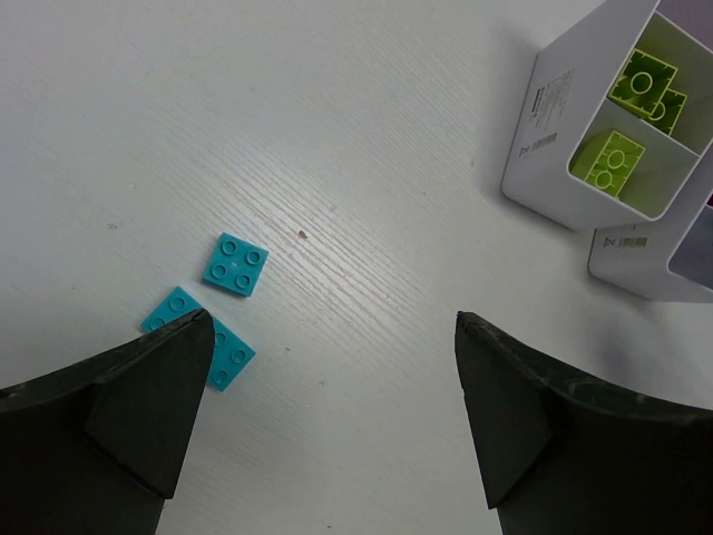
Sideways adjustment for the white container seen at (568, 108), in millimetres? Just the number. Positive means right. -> 160
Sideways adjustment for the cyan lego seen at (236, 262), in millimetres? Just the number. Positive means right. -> -65
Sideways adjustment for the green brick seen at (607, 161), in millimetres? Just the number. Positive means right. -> 191
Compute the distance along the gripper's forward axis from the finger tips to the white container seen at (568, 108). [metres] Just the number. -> 0.204
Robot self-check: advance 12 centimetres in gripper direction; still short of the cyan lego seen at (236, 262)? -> no
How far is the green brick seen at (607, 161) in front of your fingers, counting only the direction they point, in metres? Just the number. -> 0.180
